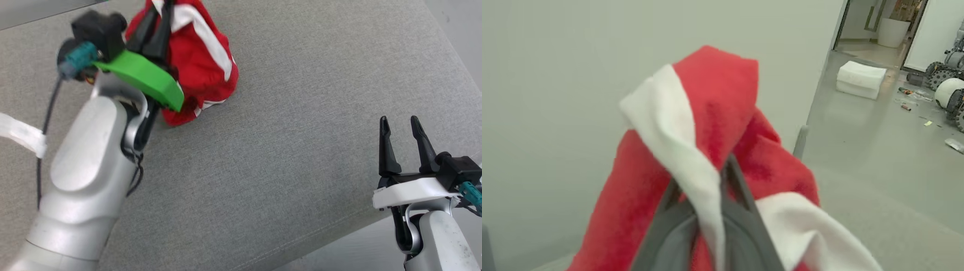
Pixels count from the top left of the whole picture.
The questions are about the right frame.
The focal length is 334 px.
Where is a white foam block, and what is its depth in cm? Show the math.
Location: (861, 79)
Edges: (836, 74), (880, 84)
Size in the image = sqrt((880 - 836)^2 + (84 - 74)^2) = 45 px
Real size ≈ 30.2 cm
Distance from the camera = focal length * real size / size in the image = 334 * 30.2 / 45 = 224.2 cm
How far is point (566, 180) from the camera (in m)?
0.58
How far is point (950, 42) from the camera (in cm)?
322.7
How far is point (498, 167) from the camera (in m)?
0.50
